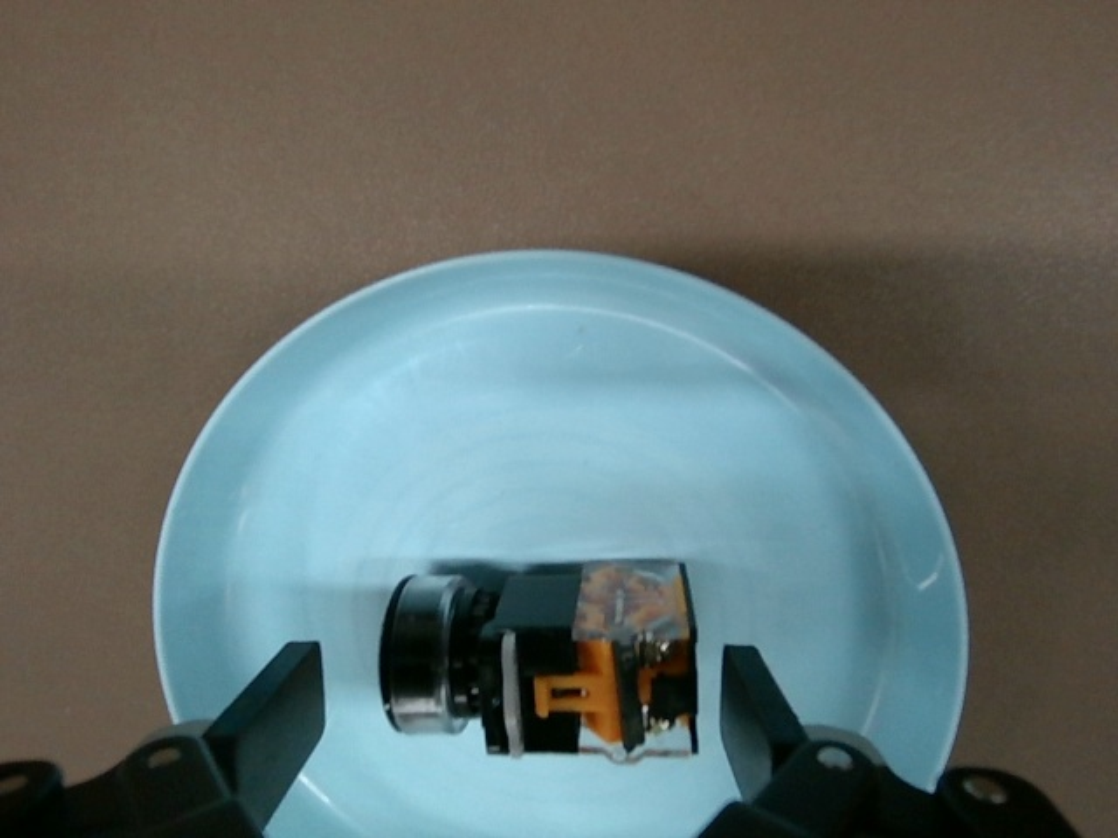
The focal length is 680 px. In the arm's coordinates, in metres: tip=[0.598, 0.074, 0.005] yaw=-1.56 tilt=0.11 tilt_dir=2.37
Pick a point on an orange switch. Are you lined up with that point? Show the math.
Orange switch: at (587, 660)
Where the gripper would land: (522, 682)
Error right in the picture ≈ 0.017 m
Error up in the picture ≈ 0.019 m
Picture right, in the arm's axes = (cos(yaw), sin(yaw)) = (cos(-1.56), sin(-1.56)) = (0.011, -1.000)
Picture up, in the arm's axes = (-sin(yaw), cos(yaw)) = (1.000, 0.011)
Move = error right × picture right + error up × picture up = 0.017 × (0.011, -1.000) + 0.019 × (1.000, 0.011) = (0.019, -0.017) m
Goal = tip + move = (0.598, 0.074) + (0.019, -0.017) = (0.617, 0.057) m
Distance to move = √(0.019² + (-0.017)²) = 0.025 m
Lined up (within 0.02 m)? 0.025 ≥ 0.02, so no
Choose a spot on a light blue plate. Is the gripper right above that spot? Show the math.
Light blue plate: at (561, 419)
Where the gripper would land: (522, 682)
Error right in the picture ≈ 0.011 m
Error up in the picture ≈ 0.064 m
Picture right, in the arm's axes = (cos(yaw), sin(yaw)) = (cos(-1.56), sin(-1.56)) = (0.011, -1.000)
Picture up, in the arm's axes = (-sin(yaw), cos(yaw)) = (1.000, 0.011)
Move = error right × picture right + error up × picture up = 0.011 × (0.011, -1.000) + 0.064 × (1.000, 0.011) = (0.064, -0.010) m
Goal = tip + move = (0.598, 0.074) + (0.064, -0.010) = (0.662, 0.064) m
Distance to move = √(0.064² + (-0.010)²) = 0.065 m
Lined up (within 0.02 m)? 0.065 ≥ 0.02, so no
